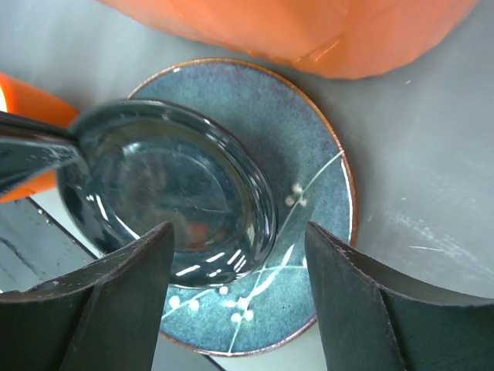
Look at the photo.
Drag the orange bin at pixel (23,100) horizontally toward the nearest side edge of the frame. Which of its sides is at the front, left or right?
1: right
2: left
2
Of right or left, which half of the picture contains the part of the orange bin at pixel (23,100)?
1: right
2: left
2
